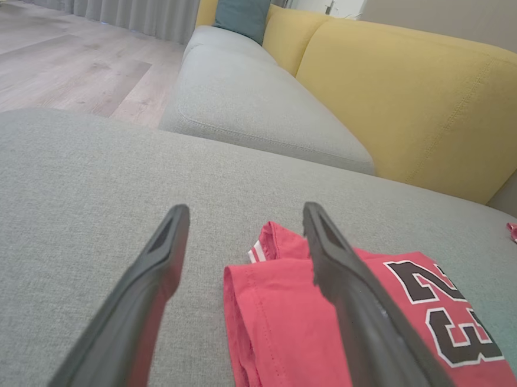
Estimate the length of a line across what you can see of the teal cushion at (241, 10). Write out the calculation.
Actual span: about 43.3 cm
Edge pixels: (217, 6), (266, 15)
Apparent span = sqrt((266 - 217)^2 + (15 - 6)^2) = 50 px
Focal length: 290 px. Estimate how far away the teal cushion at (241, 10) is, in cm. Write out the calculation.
Depth = focal length * actual span / apparent span = 290 * 43.3 / 50 = 251.1 cm
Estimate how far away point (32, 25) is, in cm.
225.4
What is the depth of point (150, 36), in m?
3.31
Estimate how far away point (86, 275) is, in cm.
21.1
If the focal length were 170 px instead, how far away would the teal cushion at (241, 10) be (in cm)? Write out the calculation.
Depth = focal length * actual span / apparent span = 170 * 43.3 / 50 = 147.2 cm
